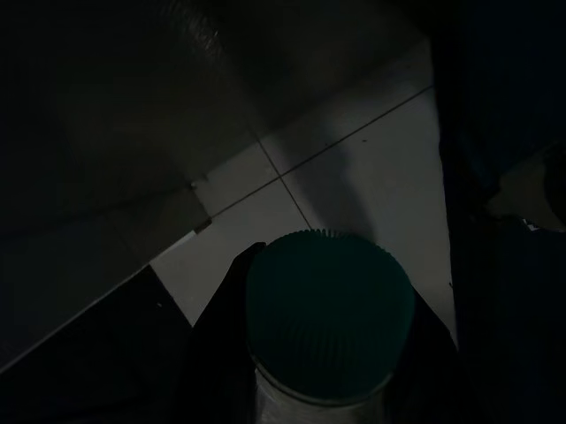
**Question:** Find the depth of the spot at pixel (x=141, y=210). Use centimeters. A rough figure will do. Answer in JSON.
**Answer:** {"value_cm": 46}

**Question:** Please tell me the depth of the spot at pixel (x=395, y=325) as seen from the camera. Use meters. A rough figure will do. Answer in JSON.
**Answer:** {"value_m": 0.06}

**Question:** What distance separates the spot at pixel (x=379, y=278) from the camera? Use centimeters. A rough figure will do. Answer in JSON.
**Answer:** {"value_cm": 7}

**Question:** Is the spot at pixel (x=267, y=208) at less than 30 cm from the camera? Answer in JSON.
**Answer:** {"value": false}

